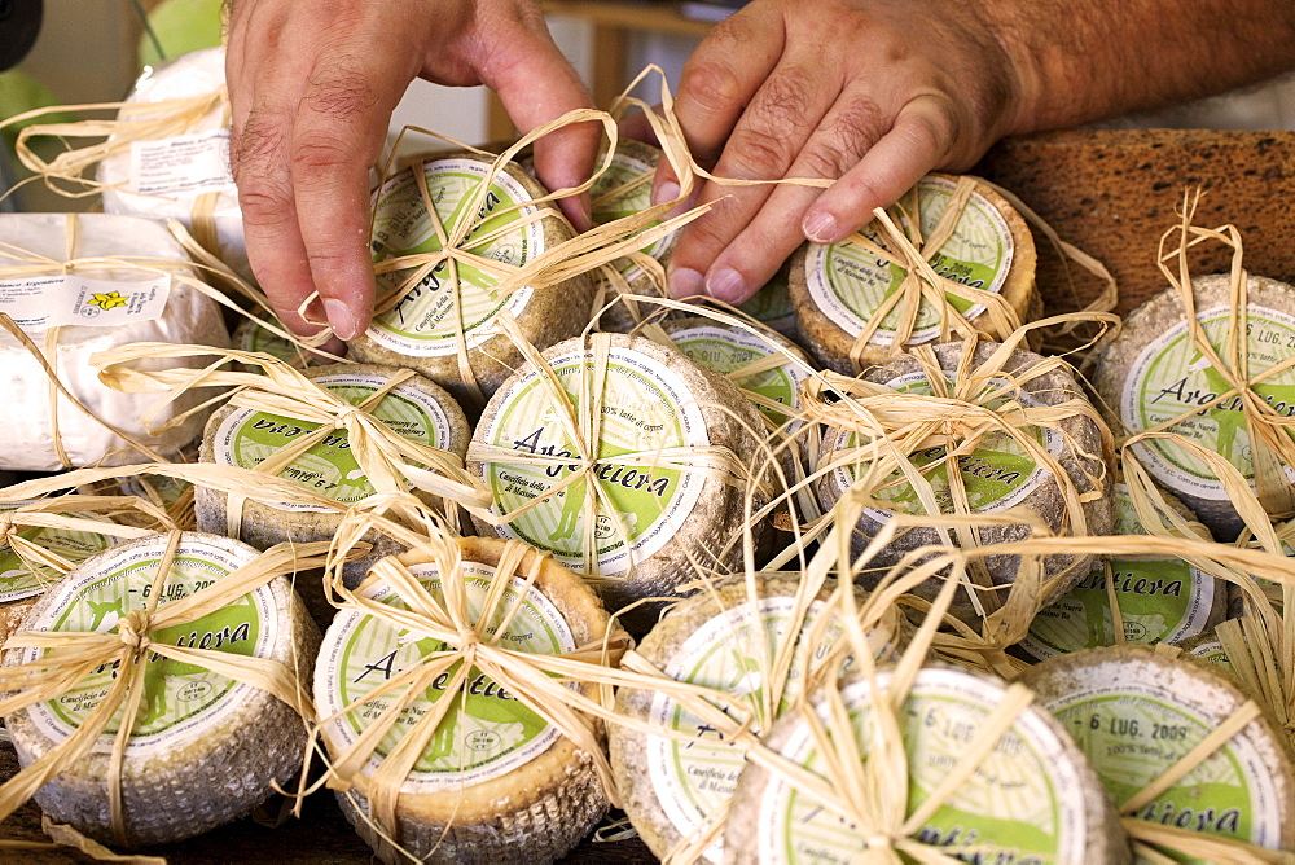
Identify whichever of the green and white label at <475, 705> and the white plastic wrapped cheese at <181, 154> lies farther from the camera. The white plastic wrapped cheese.
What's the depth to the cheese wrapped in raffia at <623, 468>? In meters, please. 0.376 meters.
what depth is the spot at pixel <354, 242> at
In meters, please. 0.402 meters.
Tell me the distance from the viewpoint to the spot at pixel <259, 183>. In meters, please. 0.415 meters.
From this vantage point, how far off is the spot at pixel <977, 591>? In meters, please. 0.369 meters.
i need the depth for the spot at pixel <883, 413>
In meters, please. 0.382 meters.
